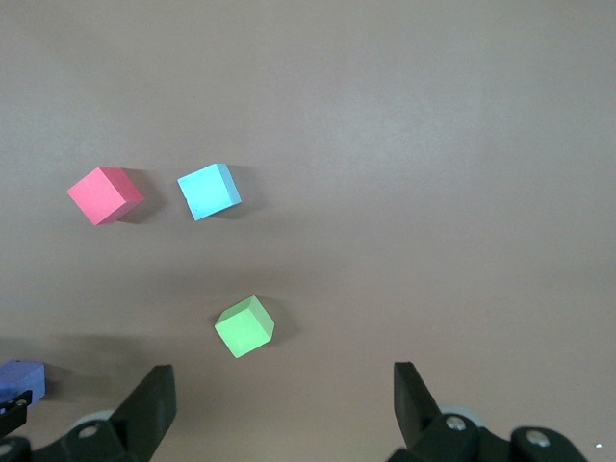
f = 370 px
**Question:** For the pink block at (106, 192) to have a smaller x coordinate than the green block at (244, 326), which way must the x-axis increase across the image: left or right?
**Answer:** Right.

**Question:** If the light blue block at (208, 190) were dragged vertically to the bottom of the photo, would the bottom-right quarter contain it?
**Answer:** No.

**Question:** Measuring horizontal pixel position from the image's left edge, is the green block at (244, 326) nearer to that edge than the pink block at (106, 192)?
**Answer:** No.

